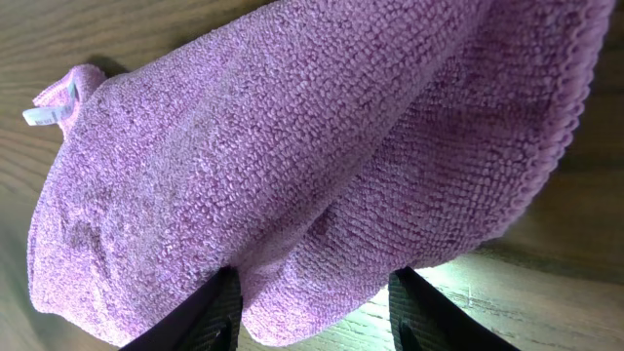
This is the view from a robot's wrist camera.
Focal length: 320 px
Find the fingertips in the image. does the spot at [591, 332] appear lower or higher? In the image, the spot at [591, 332] appears lower than the fingertips.
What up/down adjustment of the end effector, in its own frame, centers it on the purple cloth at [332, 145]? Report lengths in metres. Shift 0.043 m up.
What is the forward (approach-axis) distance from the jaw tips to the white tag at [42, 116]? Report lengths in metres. Roughly 0.115 m.
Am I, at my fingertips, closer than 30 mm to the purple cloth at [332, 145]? no
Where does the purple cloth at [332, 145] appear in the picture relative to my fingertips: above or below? In the picture, the purple cloth at [332, 145] is above the fingertips.
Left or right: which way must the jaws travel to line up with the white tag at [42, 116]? Left, as far as I can tell.
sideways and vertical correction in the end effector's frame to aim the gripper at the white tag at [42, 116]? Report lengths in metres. Move 0.164 m left and 0.024 m up.
